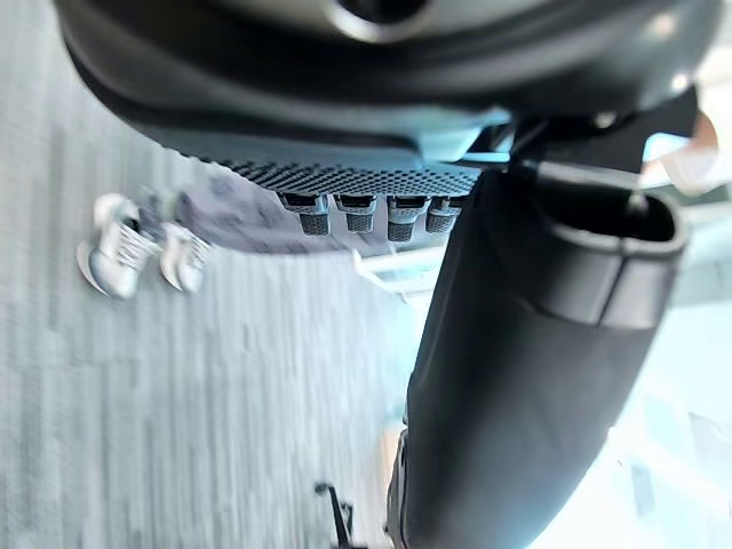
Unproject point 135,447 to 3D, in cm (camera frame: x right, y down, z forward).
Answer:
(-56.7, 36.2, 78.5)

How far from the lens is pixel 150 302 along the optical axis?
0.866 m

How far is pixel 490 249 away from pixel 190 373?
3.626 feet

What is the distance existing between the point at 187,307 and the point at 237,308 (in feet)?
0.765

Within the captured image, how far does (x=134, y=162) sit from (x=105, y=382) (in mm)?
541

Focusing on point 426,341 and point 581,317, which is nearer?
point 581,317

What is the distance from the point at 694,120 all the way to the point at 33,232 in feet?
3.023

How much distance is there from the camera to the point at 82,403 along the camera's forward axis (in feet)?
2.256

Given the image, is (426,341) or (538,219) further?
(426,341)

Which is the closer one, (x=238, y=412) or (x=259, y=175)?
(x=259, y=175)

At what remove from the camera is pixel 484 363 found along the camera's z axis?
4.9 cm

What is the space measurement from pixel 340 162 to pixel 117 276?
911 mm

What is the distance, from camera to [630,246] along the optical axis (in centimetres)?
4.0

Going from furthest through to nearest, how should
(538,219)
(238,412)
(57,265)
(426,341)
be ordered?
(238,412)
(57,265)
(426,341)
(538,219)

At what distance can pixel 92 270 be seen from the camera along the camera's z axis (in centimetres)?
71.7

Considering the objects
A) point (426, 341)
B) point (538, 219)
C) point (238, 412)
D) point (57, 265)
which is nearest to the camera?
point (538, 219)

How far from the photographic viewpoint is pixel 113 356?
2.485ft

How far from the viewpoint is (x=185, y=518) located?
89.5 cm

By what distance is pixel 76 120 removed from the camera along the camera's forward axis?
735 mm

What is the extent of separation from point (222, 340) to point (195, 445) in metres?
0.318

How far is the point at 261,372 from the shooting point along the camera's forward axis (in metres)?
1.302

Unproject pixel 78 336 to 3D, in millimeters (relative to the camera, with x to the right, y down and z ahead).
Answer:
(-618, 94, 693)

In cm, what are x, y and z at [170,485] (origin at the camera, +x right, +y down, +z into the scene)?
(-53.3, 49.4, 86.2)
